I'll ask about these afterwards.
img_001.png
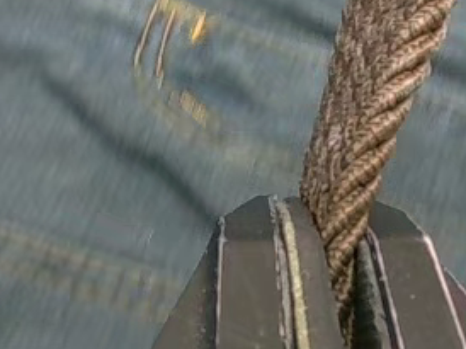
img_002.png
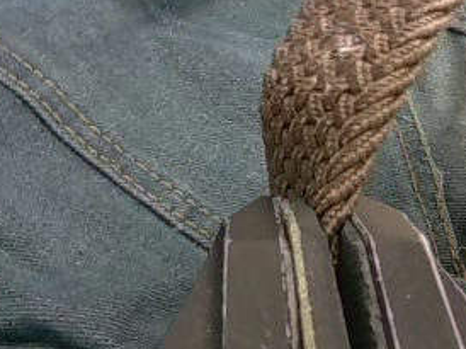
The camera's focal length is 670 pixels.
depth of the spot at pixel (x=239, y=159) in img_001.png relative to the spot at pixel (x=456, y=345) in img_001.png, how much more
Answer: 12.2 centimetres
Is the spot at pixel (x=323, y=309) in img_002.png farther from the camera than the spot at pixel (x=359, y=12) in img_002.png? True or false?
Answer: false
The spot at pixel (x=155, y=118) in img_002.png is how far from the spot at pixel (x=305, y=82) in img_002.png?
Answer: 12.2 centimetres
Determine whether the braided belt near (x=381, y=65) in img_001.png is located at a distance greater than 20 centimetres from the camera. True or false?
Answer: false
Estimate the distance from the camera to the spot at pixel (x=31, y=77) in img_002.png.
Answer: 20.5 centimetres
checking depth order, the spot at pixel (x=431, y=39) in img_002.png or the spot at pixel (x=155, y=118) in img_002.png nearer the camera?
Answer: the spot at pixel (x=431, y=39) in img_002.png
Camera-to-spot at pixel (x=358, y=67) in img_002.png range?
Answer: 8.5 centimetres
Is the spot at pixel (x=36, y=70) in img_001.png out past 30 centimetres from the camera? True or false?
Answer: false
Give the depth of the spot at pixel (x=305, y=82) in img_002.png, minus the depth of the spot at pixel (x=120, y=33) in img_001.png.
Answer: -11.9 centimetres
